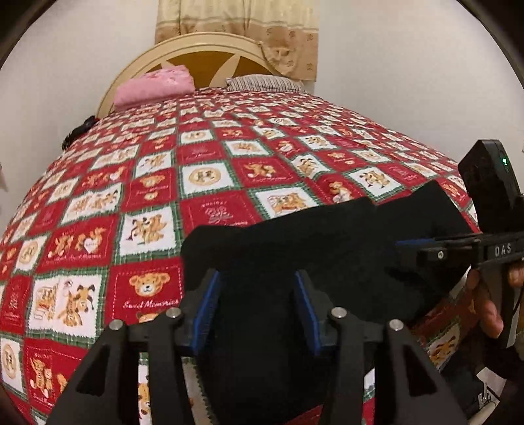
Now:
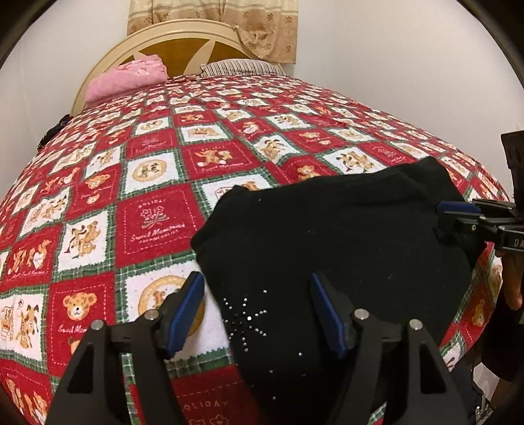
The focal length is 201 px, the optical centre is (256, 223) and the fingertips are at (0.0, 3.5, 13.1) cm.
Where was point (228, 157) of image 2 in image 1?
[273, 171]
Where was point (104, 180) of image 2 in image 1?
[160, 181]
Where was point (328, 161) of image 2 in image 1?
[353, 178]
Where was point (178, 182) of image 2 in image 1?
[234, 189]
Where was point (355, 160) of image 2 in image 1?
[374, 178]
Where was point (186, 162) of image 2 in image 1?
[237, 173]
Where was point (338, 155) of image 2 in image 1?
[361, 173]
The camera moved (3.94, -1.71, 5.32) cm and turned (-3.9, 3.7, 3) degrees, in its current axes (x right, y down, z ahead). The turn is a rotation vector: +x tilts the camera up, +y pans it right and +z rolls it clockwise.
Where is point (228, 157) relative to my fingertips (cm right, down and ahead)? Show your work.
Same point in image 1: (273, 171)
Lens distortion: small
Without the rotation = (273, 171) rotated by (3.9, -3.7, -3) degrees = (257, 156)
Disparity in x = 257 − 228 = 29 px
Pixels from centre = 257 − 256 = 1 px
Depth = (focal length × move right − pixels from centre × move ahead) / disparity = (201 × 3.94 − 1 × 5.32) / 29 = (791.94 − 5.32) / 29 = 786.62 / 29 = 27.1 cm
Right of the camera ≈ -3.8 cm
Down from the camera ≈ -9.2 cm
Offset = (right, down, depth) − fingertips = (-3.8, -9.2, 27.1) − (0.0, 3.5, 13.1) = (-3.8, -12.7, 14.0) cm
Between the fingers? no
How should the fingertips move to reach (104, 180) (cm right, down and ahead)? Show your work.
Same point in image 1: (160, 181)
Lens distortion: too large to triangulate
Depth by eye ≈ 21.9 cm
Right of the camera ≈ -21.3 cm
Down from the camera ≈ -5.9 cm
Offset = (right, down, depth) − fingertips = (-21.3, -5.9, 21.9) − (0.0, 3.5, 13.1) = (-21.3, -9.4, 8.8) cm
Between the fingers? no
